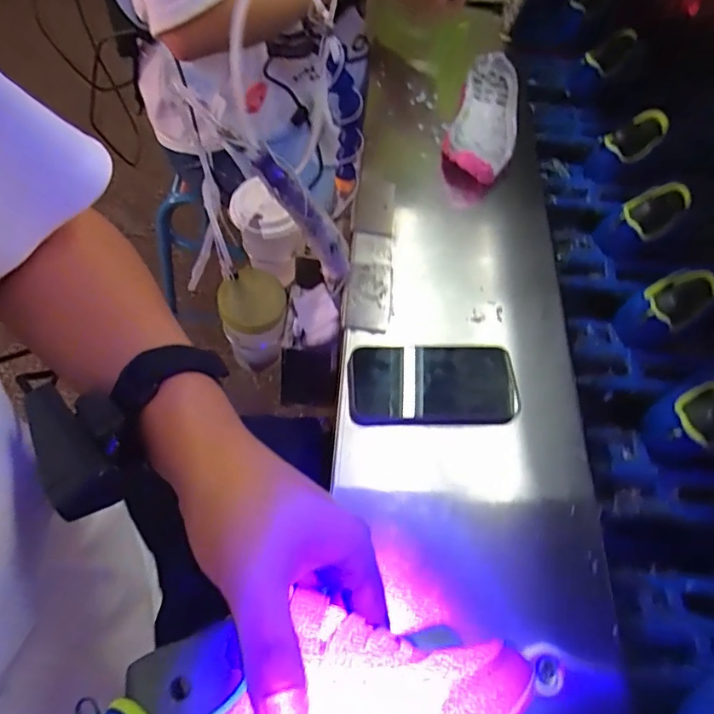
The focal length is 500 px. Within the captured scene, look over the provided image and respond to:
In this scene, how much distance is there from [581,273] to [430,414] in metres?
0.335

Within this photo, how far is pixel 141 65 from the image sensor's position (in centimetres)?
75.2

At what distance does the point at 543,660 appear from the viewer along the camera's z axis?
1.307 feet

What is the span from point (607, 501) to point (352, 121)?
0.484 metres

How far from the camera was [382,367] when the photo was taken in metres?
0.491

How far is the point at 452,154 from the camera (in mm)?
637

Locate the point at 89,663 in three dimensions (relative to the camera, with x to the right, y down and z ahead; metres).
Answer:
(-0.181, 0.207, 0.339)

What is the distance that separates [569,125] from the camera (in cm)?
81.4

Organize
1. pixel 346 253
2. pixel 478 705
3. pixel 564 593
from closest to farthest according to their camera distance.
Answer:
pixel 478 705
pixel 564 593
pixel 346 253

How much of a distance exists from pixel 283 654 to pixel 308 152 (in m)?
0.772

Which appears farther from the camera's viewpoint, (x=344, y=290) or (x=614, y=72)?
(x=614, y=72)

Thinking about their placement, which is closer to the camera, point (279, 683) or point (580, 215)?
point (279, 683)

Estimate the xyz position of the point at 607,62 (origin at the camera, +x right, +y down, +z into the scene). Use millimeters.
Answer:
(425, -499, 850)

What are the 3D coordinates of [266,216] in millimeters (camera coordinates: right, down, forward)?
(-108, -167, 599)

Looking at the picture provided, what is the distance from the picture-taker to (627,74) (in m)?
0.822

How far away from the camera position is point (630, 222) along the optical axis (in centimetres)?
62.8

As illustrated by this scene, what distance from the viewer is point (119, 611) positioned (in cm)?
36.9

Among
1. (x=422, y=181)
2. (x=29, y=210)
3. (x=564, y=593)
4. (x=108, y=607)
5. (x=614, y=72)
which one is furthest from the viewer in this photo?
(x=614, y=72)

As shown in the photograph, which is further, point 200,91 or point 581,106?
point 581,106

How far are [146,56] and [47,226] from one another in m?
0.576

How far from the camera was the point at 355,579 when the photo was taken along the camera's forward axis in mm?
244

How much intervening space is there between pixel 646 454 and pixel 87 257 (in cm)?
54.7

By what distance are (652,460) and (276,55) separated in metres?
0.712
